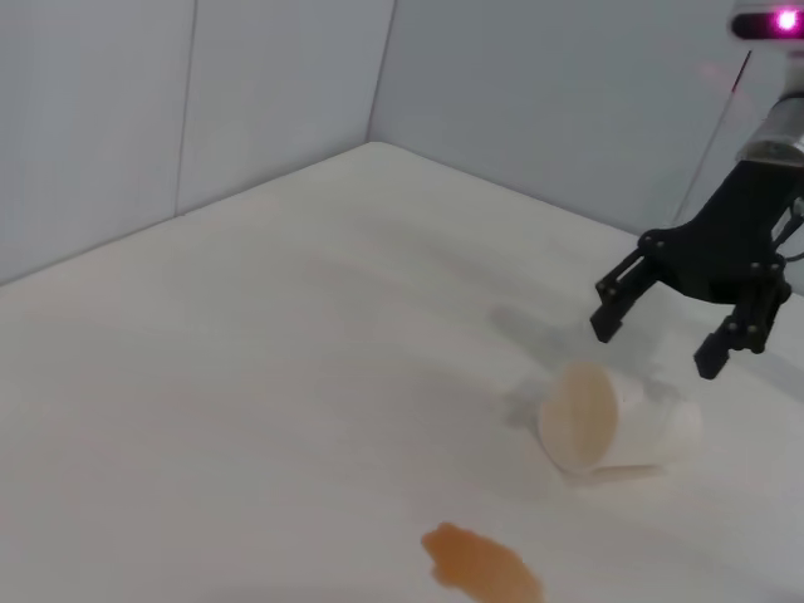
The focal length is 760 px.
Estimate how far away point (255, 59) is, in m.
0.668
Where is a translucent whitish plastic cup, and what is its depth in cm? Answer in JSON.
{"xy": [598, 420], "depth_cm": 47.8}
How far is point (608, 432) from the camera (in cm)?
47.2
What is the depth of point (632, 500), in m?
0.482
